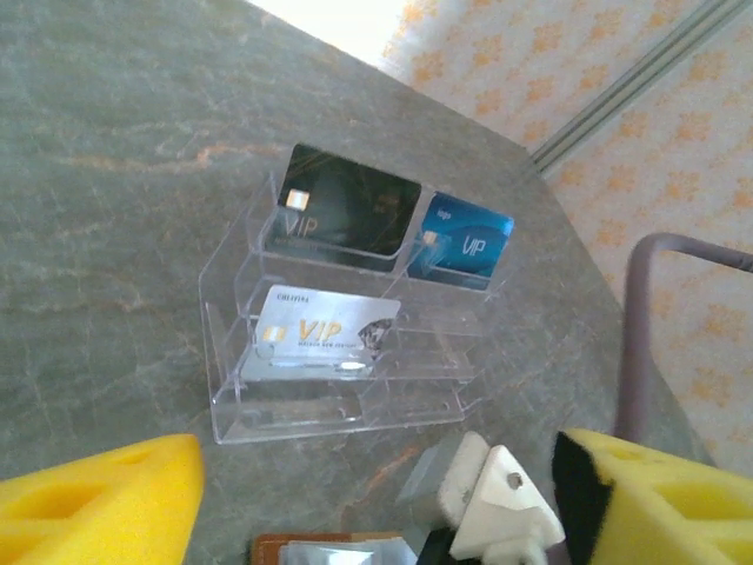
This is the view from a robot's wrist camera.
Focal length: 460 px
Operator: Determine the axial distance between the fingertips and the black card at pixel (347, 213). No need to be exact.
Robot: 17 cm
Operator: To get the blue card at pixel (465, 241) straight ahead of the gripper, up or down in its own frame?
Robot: down
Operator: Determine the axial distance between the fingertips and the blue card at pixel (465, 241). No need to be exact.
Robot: 23 cm
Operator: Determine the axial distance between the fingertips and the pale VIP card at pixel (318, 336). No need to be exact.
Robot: 14 cm
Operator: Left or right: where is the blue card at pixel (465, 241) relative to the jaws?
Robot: right
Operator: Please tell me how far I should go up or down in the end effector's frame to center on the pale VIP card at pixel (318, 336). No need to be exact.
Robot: 6 cm down
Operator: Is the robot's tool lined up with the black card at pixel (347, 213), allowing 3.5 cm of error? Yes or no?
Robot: yes
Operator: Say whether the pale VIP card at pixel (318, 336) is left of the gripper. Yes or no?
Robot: yes
